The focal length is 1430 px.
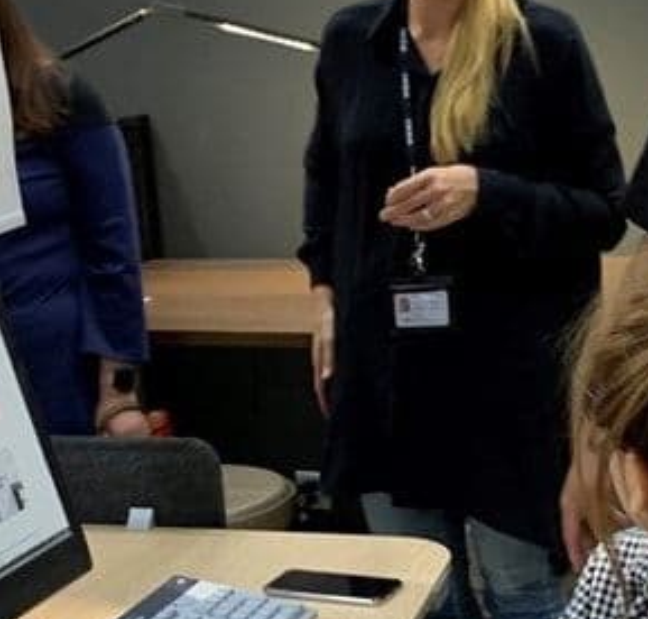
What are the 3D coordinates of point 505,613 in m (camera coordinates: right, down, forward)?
(0.30, 0.51, 2.37)

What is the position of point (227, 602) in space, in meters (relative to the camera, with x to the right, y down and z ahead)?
(-0.11, 0.32, 1.56)

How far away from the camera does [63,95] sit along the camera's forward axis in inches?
91.8

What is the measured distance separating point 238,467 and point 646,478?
2442 mm

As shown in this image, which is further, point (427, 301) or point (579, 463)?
point (427, 301)

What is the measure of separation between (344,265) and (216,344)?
974 millimetres

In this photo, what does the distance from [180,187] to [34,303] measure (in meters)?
1.59

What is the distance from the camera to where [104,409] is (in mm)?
2405

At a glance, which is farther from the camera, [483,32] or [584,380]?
[483,32]

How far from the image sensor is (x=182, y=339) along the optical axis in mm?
3281

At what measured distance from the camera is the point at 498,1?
2247mm

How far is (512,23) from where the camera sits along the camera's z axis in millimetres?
2244

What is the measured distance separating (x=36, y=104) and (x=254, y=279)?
1.37m

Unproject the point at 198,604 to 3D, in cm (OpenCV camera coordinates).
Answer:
(-14, 32, 155)

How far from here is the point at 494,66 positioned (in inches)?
88.0

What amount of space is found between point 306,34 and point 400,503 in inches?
66.8

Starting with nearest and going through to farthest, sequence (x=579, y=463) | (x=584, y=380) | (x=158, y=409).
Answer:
(x=584, y=380)
(x=579, y=463)
(x=158, y=409)

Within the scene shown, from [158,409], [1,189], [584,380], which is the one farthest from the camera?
[158,409]

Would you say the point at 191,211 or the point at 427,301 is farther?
the point at 191,211

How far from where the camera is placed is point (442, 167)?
222 cm

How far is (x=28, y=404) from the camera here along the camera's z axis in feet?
4.87

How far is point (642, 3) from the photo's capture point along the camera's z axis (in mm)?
3409

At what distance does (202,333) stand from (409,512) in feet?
3.31
